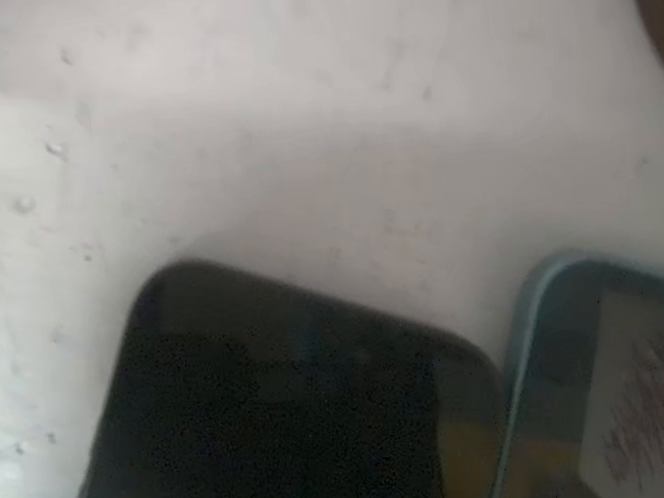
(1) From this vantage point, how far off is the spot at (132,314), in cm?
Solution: 13 cm.
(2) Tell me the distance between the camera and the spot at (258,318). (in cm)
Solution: 13 cm.
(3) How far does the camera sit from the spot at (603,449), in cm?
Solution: 14 cm.
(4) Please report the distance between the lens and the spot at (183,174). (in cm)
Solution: 13 cm.
